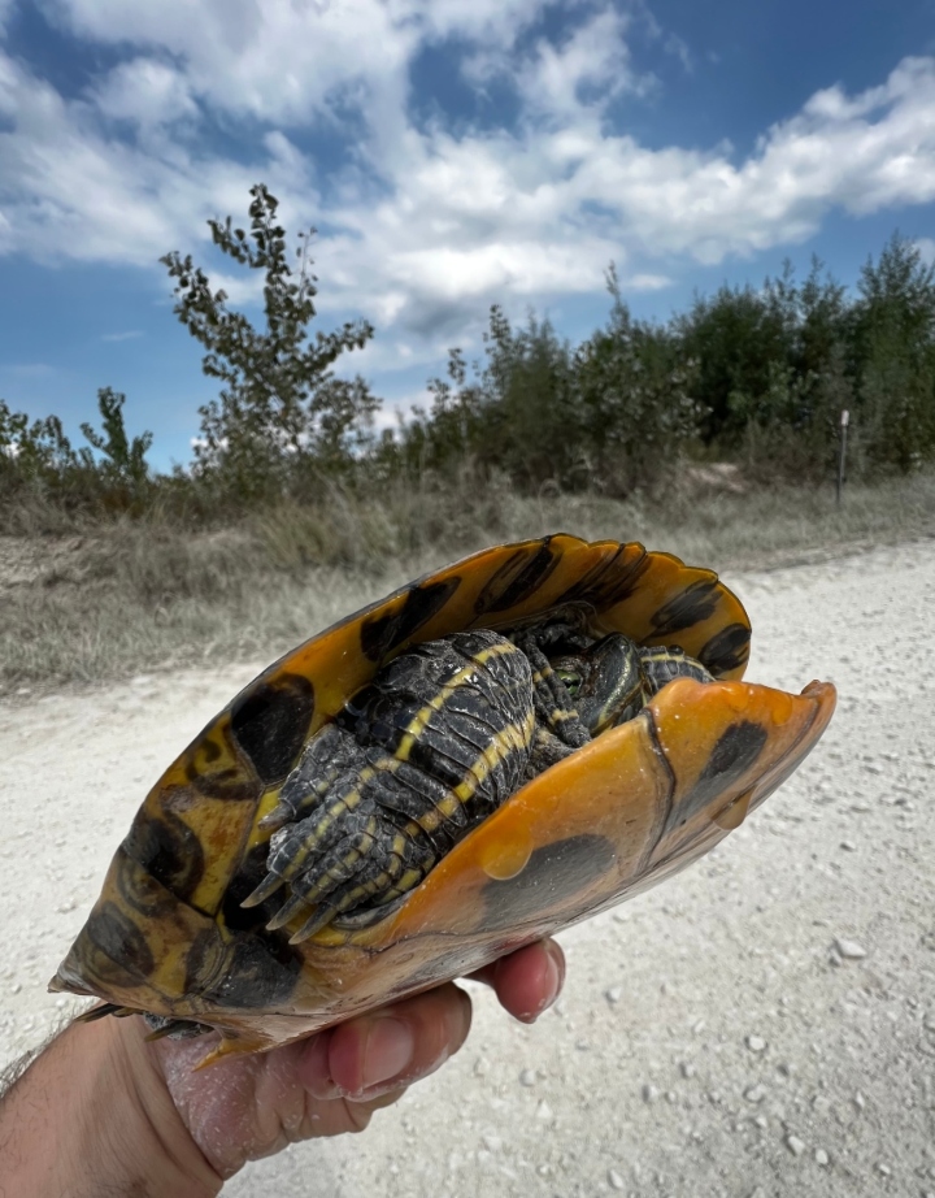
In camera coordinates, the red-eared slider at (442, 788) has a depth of 0.213 meters.
